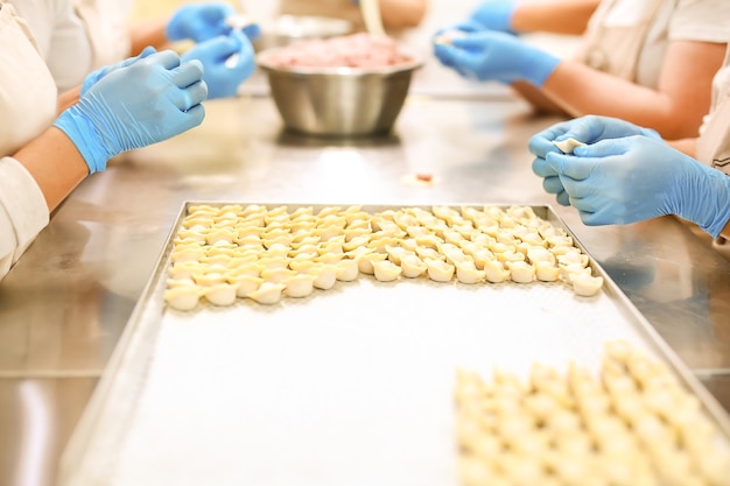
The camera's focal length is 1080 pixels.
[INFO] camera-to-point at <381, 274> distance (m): 1.21
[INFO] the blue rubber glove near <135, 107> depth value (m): 1.25
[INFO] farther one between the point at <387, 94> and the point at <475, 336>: point at <387, 94>
